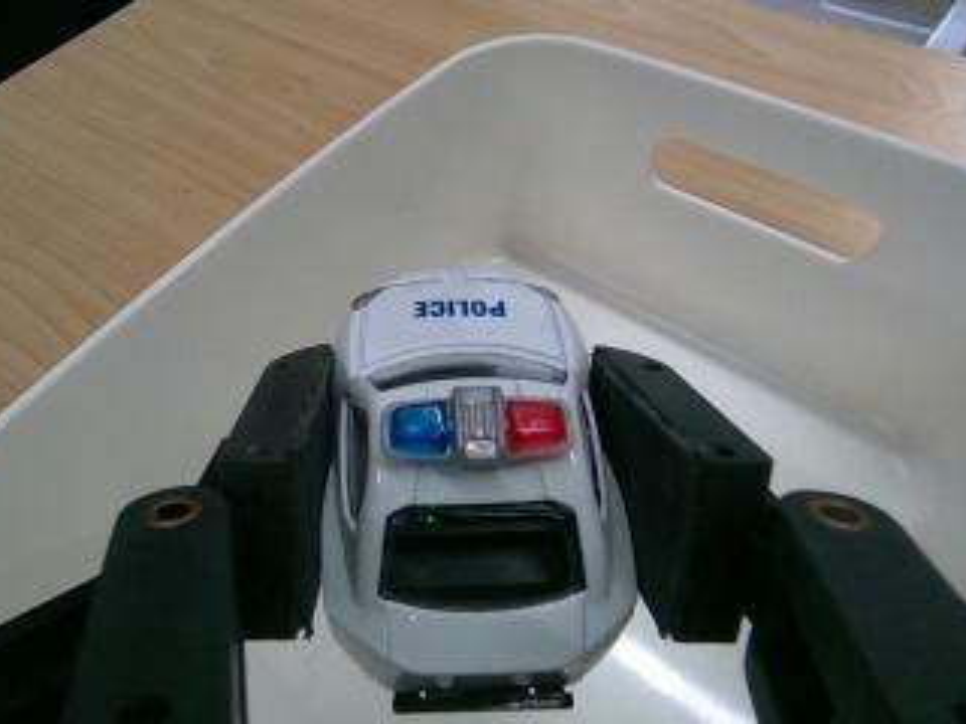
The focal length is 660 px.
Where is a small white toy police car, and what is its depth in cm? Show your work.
Position in the image: (475, 529)
Opposite edges: (331, 485), (612, 473)
Size in pixels = sqrt((612 - 331)**2 + (485 - 473)**2) = 281 px
Physical size ~ 3.7 cm
Distance = focal length * physical size / size in pixels = 660 * 3.7 / 281 = 8.7 cm
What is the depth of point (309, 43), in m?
0.393
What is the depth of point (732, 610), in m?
0.076
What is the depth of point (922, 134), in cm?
30.5
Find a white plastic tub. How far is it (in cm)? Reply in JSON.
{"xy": [867, 354], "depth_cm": 21.3}
